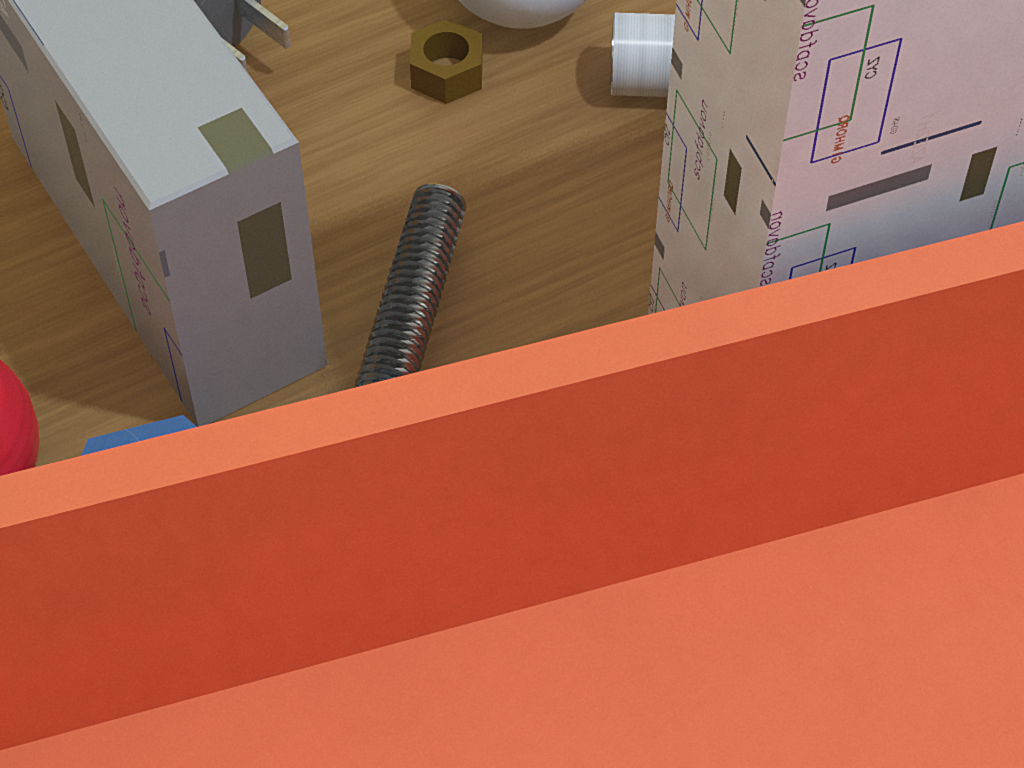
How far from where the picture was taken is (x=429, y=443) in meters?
0.337

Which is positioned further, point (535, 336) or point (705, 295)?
point (535, 336)

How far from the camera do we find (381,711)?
15.00 inches

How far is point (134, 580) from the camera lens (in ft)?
1.127

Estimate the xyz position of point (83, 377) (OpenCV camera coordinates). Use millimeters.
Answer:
(-88, -1, 427)

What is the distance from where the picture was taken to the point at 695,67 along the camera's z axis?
1.161ft

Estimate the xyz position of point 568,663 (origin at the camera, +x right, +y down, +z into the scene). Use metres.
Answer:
(0.010, 0.052, 0.386)

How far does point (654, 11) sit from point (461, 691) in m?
0.181

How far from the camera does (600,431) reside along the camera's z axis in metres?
0.349

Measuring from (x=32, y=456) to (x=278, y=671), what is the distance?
0.062 metres

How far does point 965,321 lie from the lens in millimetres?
356

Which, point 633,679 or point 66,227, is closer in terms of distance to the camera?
point 633,679

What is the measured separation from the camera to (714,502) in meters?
0.382

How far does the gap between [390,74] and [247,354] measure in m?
0.095

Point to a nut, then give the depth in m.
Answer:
[446, 46], 0.474 m

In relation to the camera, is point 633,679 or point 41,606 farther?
point 633,679

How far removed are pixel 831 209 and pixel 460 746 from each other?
0.386 ft

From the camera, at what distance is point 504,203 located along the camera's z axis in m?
0.453
